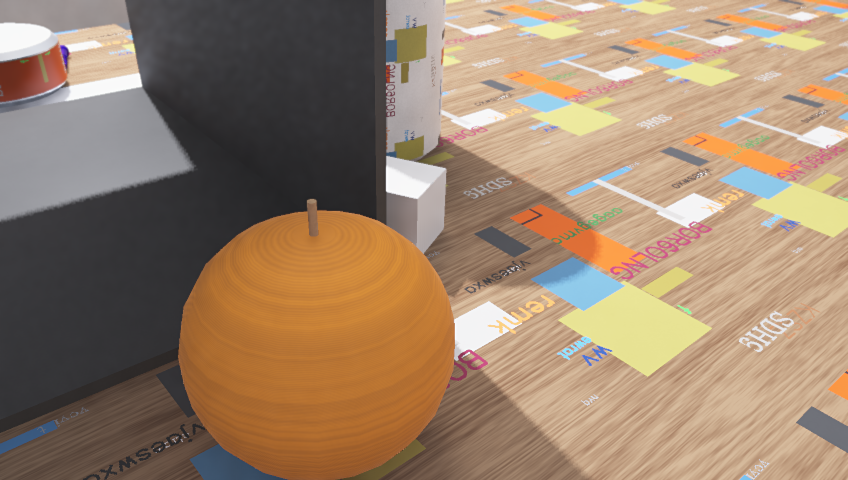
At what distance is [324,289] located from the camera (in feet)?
0.575

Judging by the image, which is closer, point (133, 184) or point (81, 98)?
point (133, 184)

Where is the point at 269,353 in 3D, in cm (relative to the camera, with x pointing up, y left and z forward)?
(-2.8, 3.8, 17.0)

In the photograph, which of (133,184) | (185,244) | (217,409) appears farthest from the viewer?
(133,184)

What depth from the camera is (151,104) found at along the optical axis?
0.453 metres

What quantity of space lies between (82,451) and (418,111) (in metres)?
0.235

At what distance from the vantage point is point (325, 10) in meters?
0.267

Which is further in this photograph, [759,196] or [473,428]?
[759,196]

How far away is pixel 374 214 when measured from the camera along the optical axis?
28.7cm

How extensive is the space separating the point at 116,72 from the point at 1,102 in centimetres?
9.2

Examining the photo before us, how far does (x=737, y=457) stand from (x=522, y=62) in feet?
1.337

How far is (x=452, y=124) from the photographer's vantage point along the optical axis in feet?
1.485

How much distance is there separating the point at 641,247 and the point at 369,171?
0.451ft

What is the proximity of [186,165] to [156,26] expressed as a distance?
0.103 metres

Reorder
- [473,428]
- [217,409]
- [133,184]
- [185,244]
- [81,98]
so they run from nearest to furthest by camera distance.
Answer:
[217,409]
[473,428]
[185,244]
[133,184]
[81,98]

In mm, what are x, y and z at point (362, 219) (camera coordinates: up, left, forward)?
(6, 18, 203)

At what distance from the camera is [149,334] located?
0.844 feet

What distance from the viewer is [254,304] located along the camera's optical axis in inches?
6.84

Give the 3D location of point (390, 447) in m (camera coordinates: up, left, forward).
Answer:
(-0.056, 0.009, 0.187)

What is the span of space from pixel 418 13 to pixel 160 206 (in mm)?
159

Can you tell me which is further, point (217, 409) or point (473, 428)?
point (473, 428)

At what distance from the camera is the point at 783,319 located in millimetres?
284

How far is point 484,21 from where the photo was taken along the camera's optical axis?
2.221 feet
